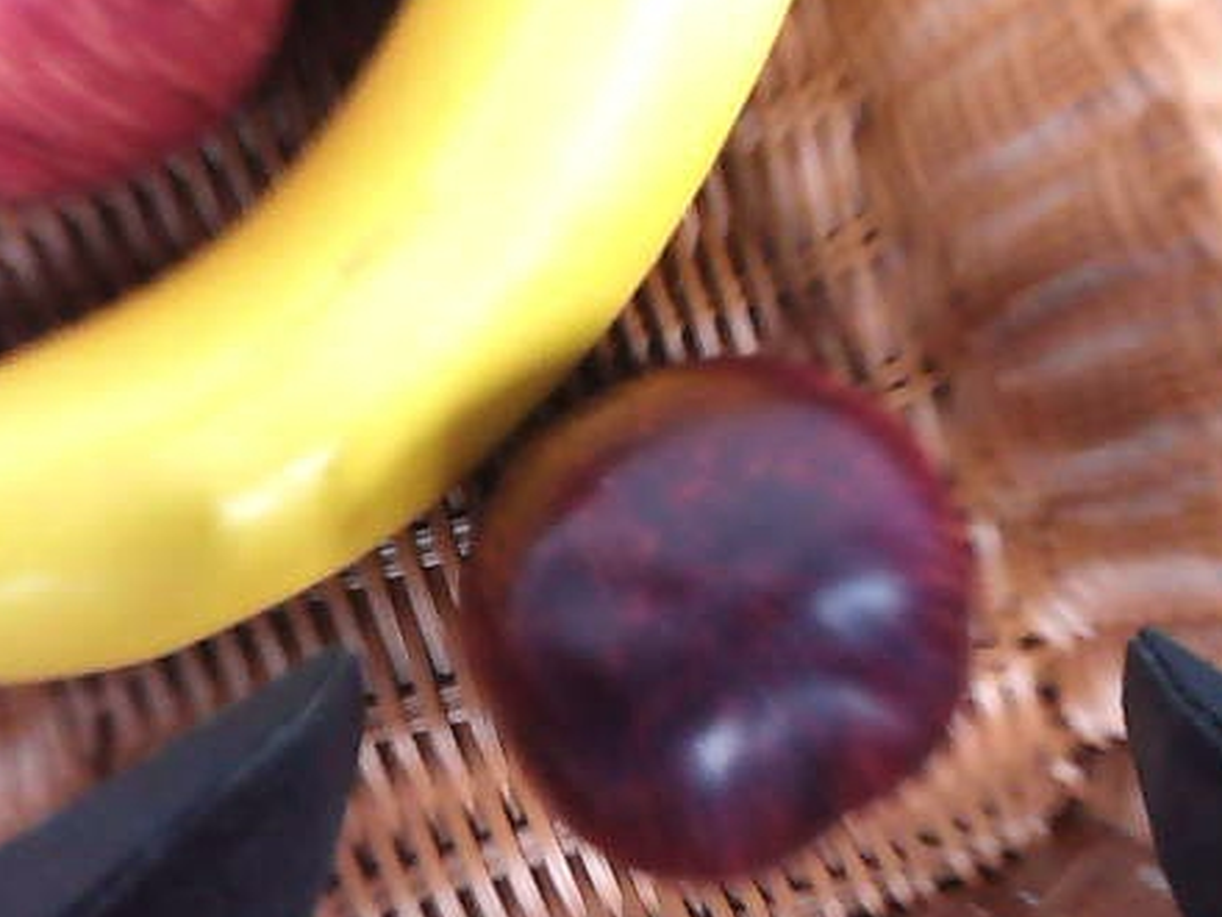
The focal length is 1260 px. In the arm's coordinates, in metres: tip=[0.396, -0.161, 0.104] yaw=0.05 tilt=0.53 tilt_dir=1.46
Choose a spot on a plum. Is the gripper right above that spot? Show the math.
Plum: at (729, 615)
Going straight down, the gripper lands at: (756, 672)
Error right in the image ≈ -0.003 m
Error up in the image ≈ 0.006 m
Image right, in the arm's axes = (cos(yaw), sin(yaw)) = (cos(0.05), sin(0.05)) = (0.999, 0.050)
Image up, in the arm's axes = (-sin(yaw), cos(yaw)) = (-0.050, 0.999)
Move = error right · image right + error up · image up = -0.003 · (0.999, 0.050) + 0.006 · (-0.050, 0.999) = (-0.003, 0.006) m
Target = tip + move = (0.396, -0.161) + (-0.003, 0.006) = (0.393, -0.155) m
Distance to move = √((-0.003)² + 0.006²) = 0.007 m
Lined up (within 0.02 m)? 0.007 < 0.02, so yes
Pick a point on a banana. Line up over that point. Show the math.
Banana: at (437, 234)
Going straight down, the gripper lands at: (756, 672)
Error right in the image ≈ -0.035 m
Error up in the image ≈ 0.049 m
Image right, in the arm's axes = (cos(yaw), sin(yaw)) = (cos(0.05), sin(0.05)) = (0.999, 0.050)
Image up, in the arm's axes = (-sin(yaw), cos(yaw)) = (-0.050, 0.999)
Move = error right · image right + error up · image up = -0.035 · (0.999, 0.050) + 0.049 · (-0.050, 0.999) = (-0.037, 0.047) m
Target = tip + move = (0.396, -0.161) + (-0.037, 0.047) = (0.359, -0.114) m
Distance to move = √((-0.037)² + 0.047²) = 0.060 m
Lined up already (within 0.02 m)? 0.060 ≥ 0.02, so no
